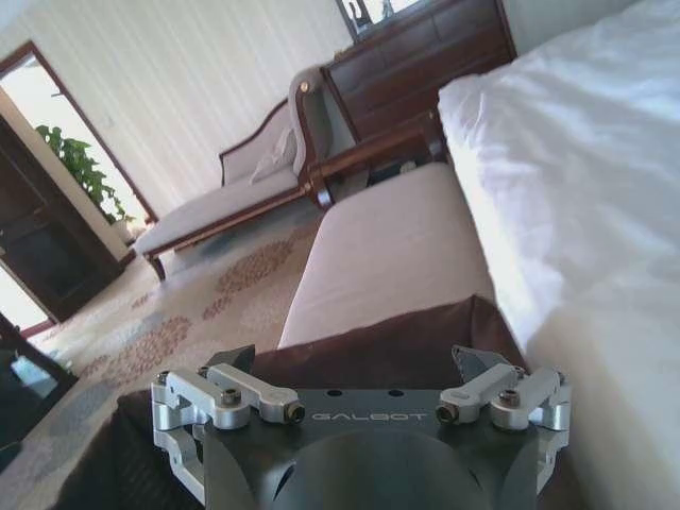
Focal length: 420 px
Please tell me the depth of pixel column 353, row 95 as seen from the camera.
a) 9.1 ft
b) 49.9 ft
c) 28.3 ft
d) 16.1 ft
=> a
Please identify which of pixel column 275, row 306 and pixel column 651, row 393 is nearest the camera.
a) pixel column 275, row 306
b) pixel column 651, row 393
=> b
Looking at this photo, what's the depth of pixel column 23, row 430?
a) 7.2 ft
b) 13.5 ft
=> a
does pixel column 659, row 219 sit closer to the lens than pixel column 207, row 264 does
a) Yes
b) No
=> a
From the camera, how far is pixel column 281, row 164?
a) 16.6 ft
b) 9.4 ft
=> b
